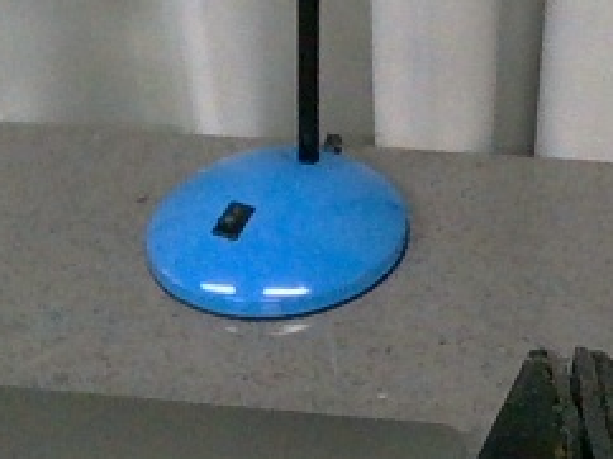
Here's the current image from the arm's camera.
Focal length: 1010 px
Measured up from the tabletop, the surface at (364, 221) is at 0.7 inches.
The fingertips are 10.0 inches off the tabletop.
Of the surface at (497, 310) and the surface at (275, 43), the surface at (275, 43) is higher.
